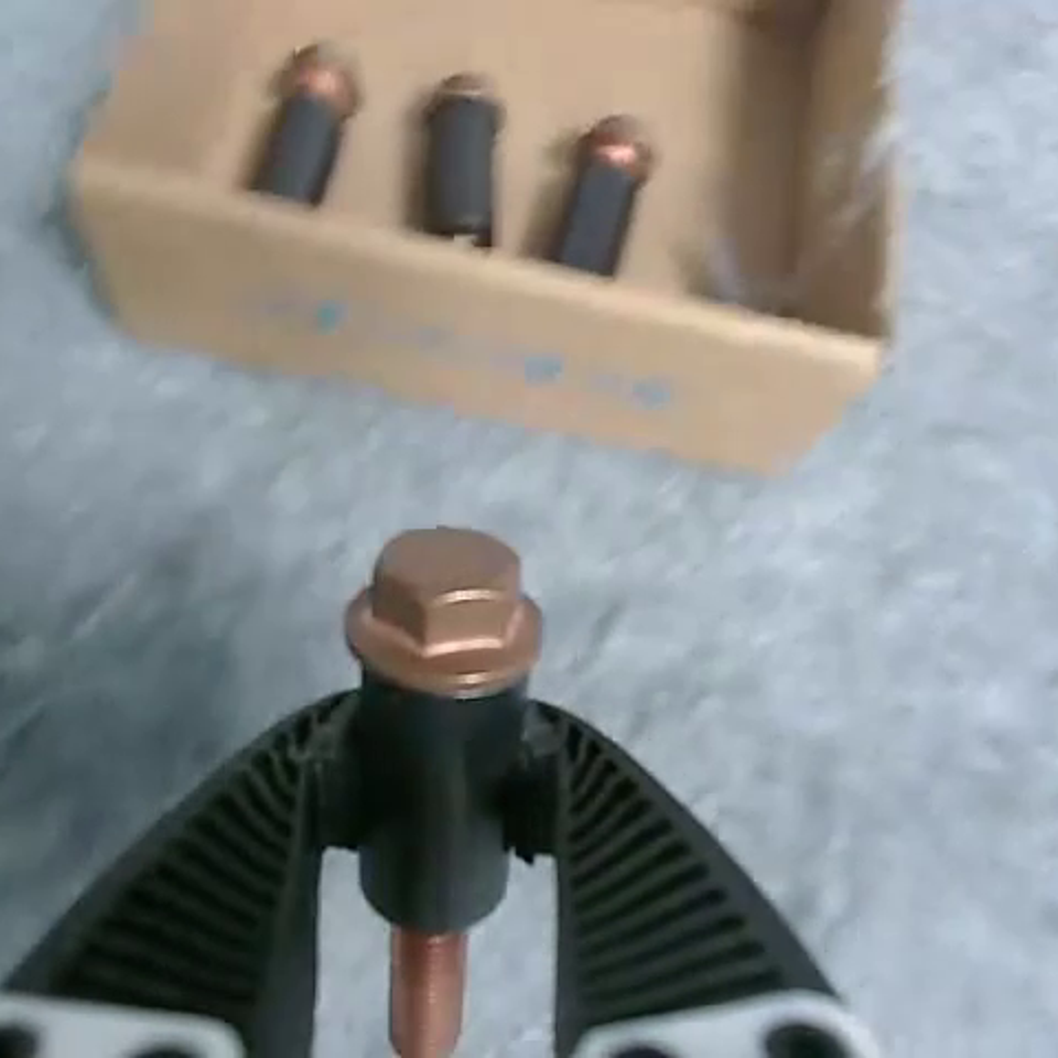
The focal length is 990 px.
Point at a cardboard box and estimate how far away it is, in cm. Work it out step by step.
Position in the image: (472, 353)
Edge pixels: (76, 236), (895, 236)
Span in the image = 895 - 76 = 819 px
Real span ≈ 16.1 cm
Depth = focal length * real span / span in the image = 990 * 16.1 / 819 = 19.5 cm
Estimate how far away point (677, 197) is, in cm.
26.5
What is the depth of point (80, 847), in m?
0.179
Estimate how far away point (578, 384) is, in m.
0.207
